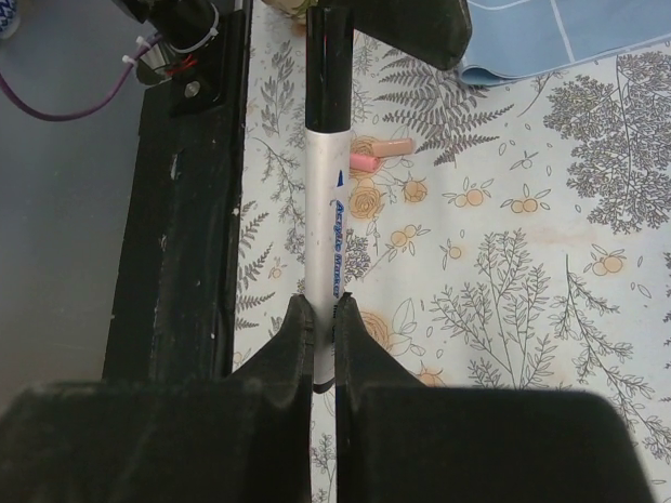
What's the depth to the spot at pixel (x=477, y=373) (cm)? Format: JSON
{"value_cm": 26.5}
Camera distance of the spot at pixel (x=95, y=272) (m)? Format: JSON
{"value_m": 0.424}
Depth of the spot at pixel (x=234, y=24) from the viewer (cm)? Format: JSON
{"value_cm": 45.3}
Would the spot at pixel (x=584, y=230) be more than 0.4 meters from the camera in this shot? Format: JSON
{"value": false}
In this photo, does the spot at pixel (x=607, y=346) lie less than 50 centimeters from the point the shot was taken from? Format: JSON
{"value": true}
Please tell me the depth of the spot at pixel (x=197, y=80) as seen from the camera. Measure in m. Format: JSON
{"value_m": 0.448}
